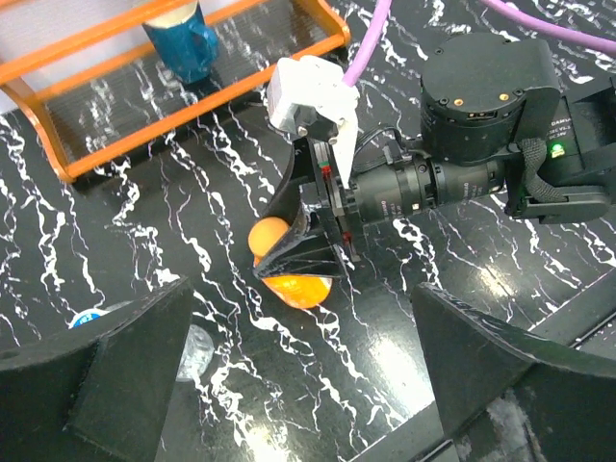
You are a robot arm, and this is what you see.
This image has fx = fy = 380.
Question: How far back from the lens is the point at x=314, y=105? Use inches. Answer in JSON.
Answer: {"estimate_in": 8.1}

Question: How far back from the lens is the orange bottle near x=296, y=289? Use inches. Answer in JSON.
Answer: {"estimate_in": 15.0}

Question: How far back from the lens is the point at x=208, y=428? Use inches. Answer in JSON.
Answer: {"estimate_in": 16.3}

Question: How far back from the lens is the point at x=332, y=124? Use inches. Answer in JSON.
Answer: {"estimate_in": 8.2}

